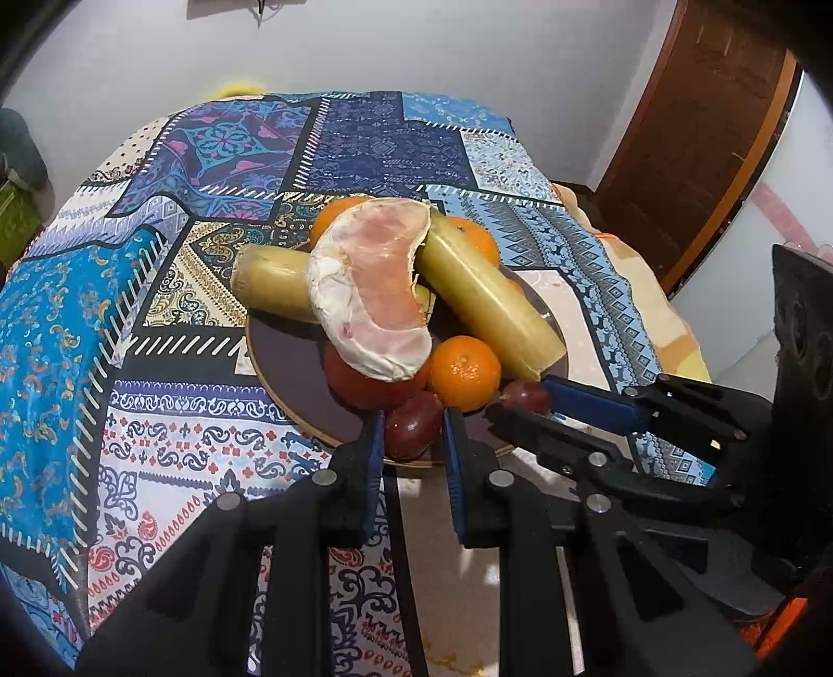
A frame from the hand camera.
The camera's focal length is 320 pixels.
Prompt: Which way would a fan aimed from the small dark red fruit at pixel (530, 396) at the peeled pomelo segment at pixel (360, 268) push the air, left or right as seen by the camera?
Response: left

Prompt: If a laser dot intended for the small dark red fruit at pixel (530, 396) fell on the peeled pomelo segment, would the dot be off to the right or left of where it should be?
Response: left

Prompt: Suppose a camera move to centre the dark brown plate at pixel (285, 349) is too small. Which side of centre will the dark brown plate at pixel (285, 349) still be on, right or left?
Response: left

